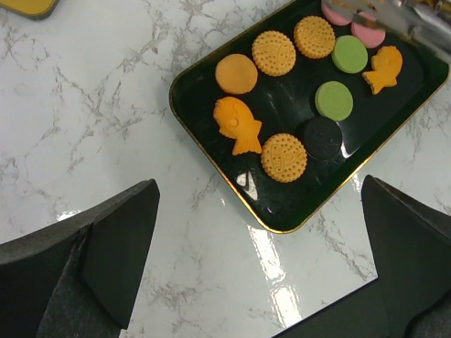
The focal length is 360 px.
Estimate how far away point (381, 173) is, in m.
0.41
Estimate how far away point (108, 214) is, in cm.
10.2
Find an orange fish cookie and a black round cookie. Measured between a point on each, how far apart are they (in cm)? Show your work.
Orange fish cookie: pixel (233, 116), depth: about 33.7 cm
Black round cookie: pixel (323, 134), depth: about 37.1 cm
Offset in the image plane: about 9.1 cm
Depth offset = 37.1 - 33.7 = 3.4 cm
Straight-line distance = sqrt(offset in the image plane^2 + depth offset^2) = sqrt(9.1^2 + 3.4^2) = 9.7 cm
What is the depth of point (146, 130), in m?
0.33
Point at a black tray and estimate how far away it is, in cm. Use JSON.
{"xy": [280, 100], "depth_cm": 37.3}
